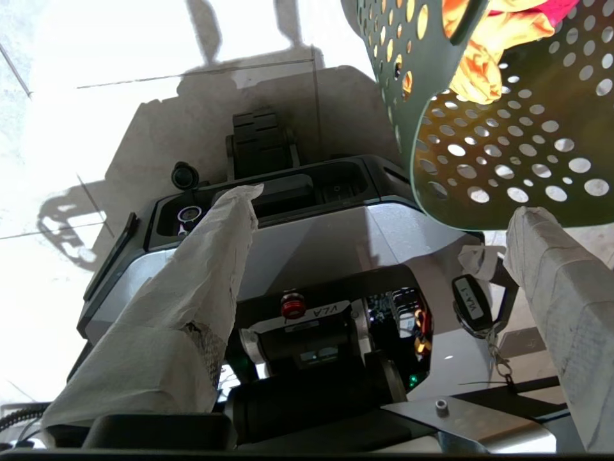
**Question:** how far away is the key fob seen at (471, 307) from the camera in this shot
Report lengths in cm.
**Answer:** About 39.2 cm from the camera.

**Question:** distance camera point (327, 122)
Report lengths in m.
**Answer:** Estimated at 0.617 m.

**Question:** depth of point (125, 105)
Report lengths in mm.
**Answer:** The camera is 561 mm from point (125, 105).

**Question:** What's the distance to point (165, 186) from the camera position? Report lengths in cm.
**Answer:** It's roughly 65.4 cm from the lens.

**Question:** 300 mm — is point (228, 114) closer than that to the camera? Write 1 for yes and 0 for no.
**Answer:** 0

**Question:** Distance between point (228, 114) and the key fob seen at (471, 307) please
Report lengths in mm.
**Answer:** Looks like 408 mm.

